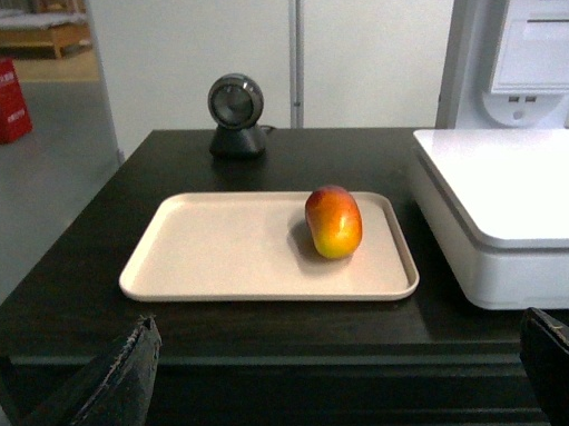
Distance of the dark red mango relative to the beige tray?
0.136 m
Between the beige tray and the round black scanner, what's closest to the camera?
The beige tray
What gripper opening do I need for the dark red mango?
0.057 m
